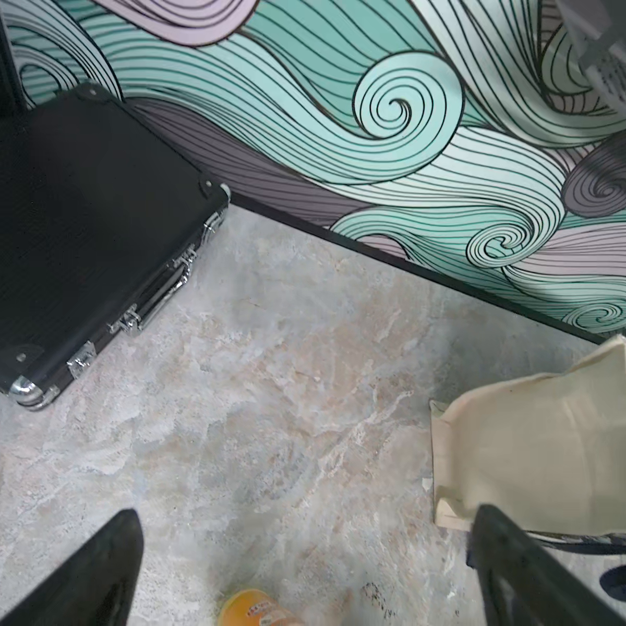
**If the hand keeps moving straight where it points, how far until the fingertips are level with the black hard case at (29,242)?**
roughly 9.9 in

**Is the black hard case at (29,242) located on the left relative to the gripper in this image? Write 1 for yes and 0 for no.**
1

